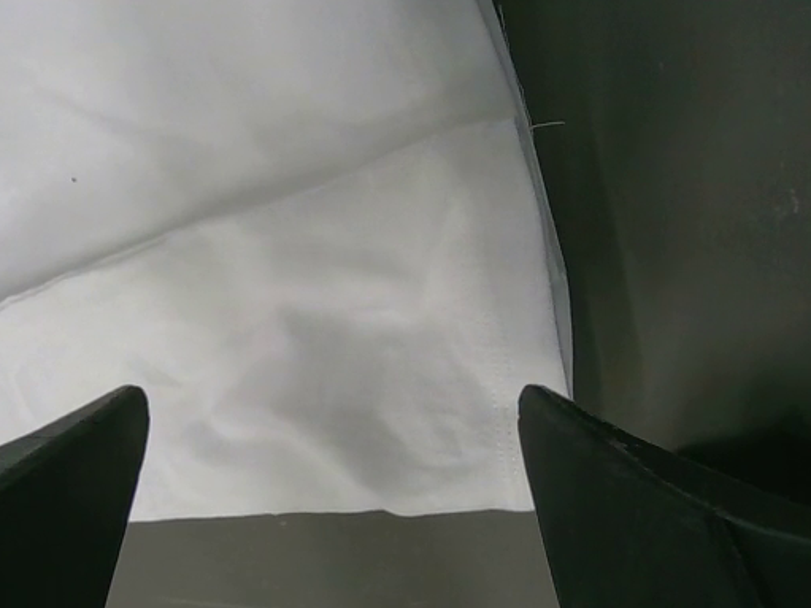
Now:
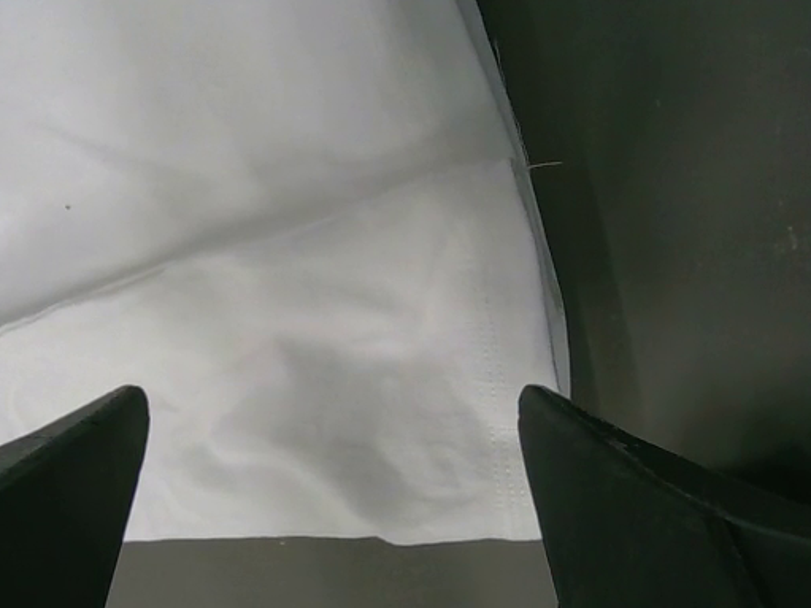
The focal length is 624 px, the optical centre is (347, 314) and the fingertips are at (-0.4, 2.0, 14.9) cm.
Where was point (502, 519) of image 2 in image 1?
[505, 488]
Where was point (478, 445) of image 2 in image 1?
[480, 412]
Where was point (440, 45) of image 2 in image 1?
[445, 4]
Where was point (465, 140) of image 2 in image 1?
[469, 100]
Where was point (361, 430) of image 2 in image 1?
[363, 400]
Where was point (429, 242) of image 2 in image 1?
[432, 205]
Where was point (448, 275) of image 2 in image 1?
[451, 239]
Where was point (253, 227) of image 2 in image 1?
[257, 194]
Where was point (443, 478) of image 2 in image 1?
[445, 446]
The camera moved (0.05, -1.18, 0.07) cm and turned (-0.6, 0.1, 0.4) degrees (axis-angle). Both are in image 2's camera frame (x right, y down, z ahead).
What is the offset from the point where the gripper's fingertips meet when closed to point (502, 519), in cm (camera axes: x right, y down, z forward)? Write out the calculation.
In image 1: (505, 488)
Lens distortion: small
With the camera's turn undone = (505, 488) rotated by (0.6, -0.1, -0.4) degrees = (505, 480)
Parallax in y = 480 - 519 = -39 px
Pixels from centre = 480 - 314 = 166 px
Depth = (focal length * move down - pixels from centre * move ahead) / parallax = (624 * (-1.18) - 166 * 0.07) / (-39) = (-736.32 - 11.62) / (-39) = -747.94 / (-39) = 19.2 cm
Right of the camera = (x - centre x) * depth / focal length = (502 - 347) * 19.2 / 624 = 4.8 cm
Down from the camera = (y - centre y) * depth / focal length = (519 - 314) * 19.2 / 624 = 6.3 cm
Offset = (right, down, depth) - fingertips = (4.8, 6.3, 19.2) - (-0.4, 2.0, 14.9) = (5.2, 4.3, 4.3) cm
If I closed now, would that point be between the fingertips? no
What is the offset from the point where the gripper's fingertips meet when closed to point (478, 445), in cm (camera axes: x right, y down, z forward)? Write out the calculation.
In image 1: (480, 412)
Lens distortion: small
With the camera's turn undone = (480, 412) rotated by (0.6, -0.1, -0.4) degrees = (479, 404)
Parallax in y = 404 - 445 = -41 px
Pixels from centre = 404 - 314 = 90 px
Depth = (focal length * move down - pixels from centre * move ahead) / parallax = (624 * (-1.18) - 90 * 0.07) / (-41) = (-736.32 - 6.3) / (-41) = -742.62 / (-41) = 18.1 cm
Right of the camera = (x - centre x) * depth / focal length = (478 - 347) * 18.1 / 624 = 3.8 cm
Down from the camera = (y - centre y) * depth / focal length = (445 - 314) * 18.1 / 624 = 3.8 cm
Offset = (right, down, depth) - fingertips = (3.8, 3.8, 18.1) - (-0.4, 2.0, 14.9) = (4.2, 1.8, 3.2) cm
If I closed now, would that point be between the fingertips? no
